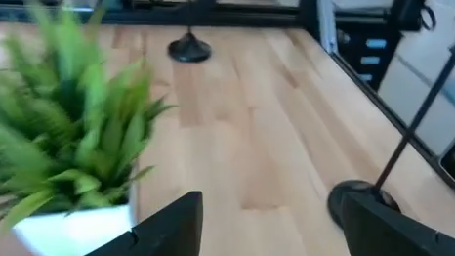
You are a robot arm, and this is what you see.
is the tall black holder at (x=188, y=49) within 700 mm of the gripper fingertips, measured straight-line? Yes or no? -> Yes
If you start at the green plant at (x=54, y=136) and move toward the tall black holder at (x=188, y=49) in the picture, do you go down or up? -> up
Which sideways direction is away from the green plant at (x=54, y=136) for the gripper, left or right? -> right
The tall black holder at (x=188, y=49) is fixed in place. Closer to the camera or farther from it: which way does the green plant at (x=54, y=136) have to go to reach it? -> farther
